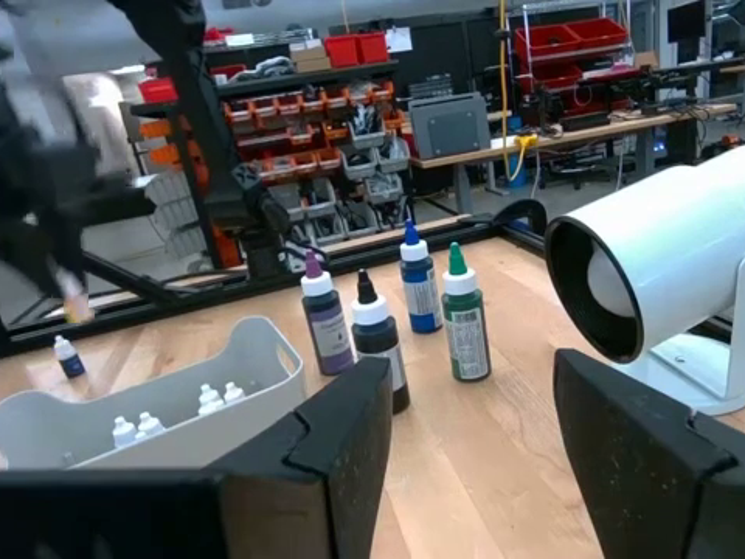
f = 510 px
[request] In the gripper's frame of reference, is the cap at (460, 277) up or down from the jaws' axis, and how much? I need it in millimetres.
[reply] 85 mm down
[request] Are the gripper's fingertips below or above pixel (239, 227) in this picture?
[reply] below
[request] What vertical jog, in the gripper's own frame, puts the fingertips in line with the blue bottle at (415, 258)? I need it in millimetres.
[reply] 101 mm down
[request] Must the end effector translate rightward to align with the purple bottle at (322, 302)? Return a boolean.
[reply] false
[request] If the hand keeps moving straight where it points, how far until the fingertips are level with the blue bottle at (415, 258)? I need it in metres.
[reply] approx. 0.385 m
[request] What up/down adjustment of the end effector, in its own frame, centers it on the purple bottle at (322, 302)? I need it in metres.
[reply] 0.124 m down
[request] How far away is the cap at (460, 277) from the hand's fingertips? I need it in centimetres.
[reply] approx. 30.1 cm
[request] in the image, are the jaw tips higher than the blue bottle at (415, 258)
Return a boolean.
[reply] false
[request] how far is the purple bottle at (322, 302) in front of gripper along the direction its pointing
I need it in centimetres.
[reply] approx. 32.6 cm
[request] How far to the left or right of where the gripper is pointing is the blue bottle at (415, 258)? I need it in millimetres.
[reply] 24 mm to the left
